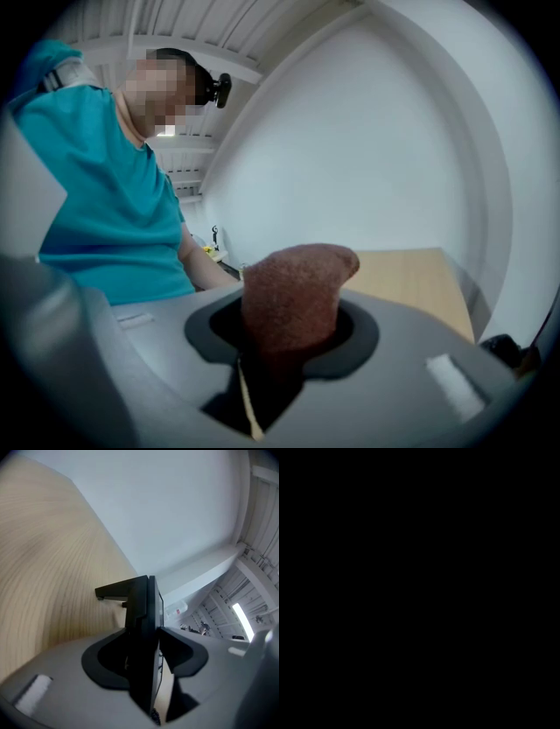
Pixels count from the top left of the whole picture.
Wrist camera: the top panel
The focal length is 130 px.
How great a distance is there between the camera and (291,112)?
1.02m

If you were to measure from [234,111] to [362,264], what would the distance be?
2217mm

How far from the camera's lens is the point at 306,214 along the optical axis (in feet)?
3.79

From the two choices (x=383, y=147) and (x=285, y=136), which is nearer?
(x=383, y=147)

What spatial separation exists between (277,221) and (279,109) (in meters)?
1.19

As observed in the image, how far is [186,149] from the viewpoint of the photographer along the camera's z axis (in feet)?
6.19

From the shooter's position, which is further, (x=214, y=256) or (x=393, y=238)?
(x=214, y=256)

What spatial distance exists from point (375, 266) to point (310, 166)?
0.86 m

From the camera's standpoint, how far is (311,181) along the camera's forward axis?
1.05 metres

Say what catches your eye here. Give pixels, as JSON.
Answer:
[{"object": "cloth", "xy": [293, 297]}]

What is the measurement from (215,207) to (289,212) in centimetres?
240.7

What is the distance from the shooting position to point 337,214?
3.090ft

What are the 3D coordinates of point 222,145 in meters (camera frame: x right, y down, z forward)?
(-1.019, -1.253, 1.962)

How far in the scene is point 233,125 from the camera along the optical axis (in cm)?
157.5

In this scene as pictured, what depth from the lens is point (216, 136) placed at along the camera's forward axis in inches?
81.98

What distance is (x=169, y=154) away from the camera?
220.1 centimetres

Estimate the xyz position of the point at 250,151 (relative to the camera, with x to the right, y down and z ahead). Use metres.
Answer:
(-0.404, -0.888, 1.576)

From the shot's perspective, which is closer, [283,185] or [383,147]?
[383,147]
